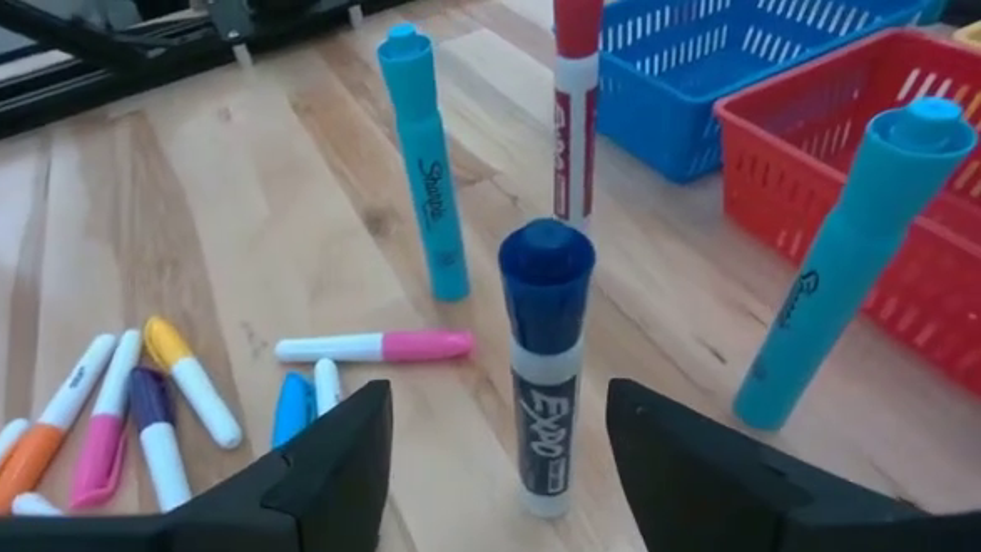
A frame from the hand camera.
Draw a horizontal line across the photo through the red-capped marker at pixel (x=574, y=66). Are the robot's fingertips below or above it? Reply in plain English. The robot's fingertips appear below the red-capped marker at pixel (x=574, y=66) in the photo.
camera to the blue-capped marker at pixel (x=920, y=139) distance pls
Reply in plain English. Around 110 millimeters.
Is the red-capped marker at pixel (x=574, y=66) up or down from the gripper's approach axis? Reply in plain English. Go up.
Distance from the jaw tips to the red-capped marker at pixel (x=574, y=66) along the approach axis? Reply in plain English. 125 millimeters or so.
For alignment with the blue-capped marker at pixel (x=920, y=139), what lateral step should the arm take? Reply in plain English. Something like 86 millimeters to the right.
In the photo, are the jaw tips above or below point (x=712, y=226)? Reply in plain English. In the photo, the jaw tips are below point (x=712, y=226).
